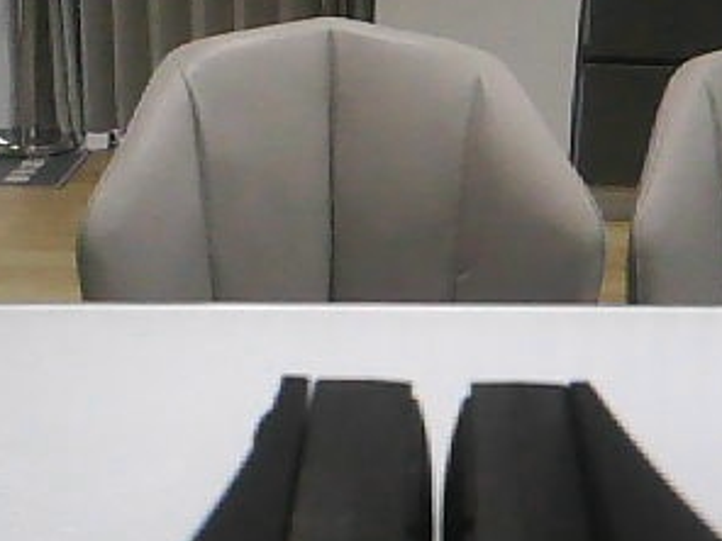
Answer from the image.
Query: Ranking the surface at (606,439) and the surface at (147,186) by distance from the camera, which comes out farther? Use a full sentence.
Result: When the surface at (606,439) and the surface at (147,186) are compared by camera distance, the farther is the surface at (147,186).
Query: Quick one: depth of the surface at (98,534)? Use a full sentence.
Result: Seen from the camera, the surface at (98,534) lies at a depth of 63.9 cm.
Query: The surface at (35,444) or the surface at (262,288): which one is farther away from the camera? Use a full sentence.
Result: Comparing the surface at (262,288) and the surface at (35,444), the more distant object is the surface at (262,288).
